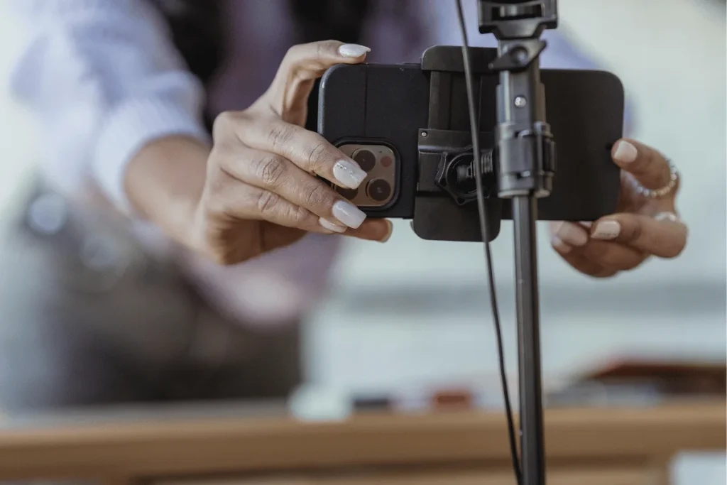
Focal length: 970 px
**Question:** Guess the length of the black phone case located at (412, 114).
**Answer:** 15 cm

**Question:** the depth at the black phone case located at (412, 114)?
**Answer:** 49 cm

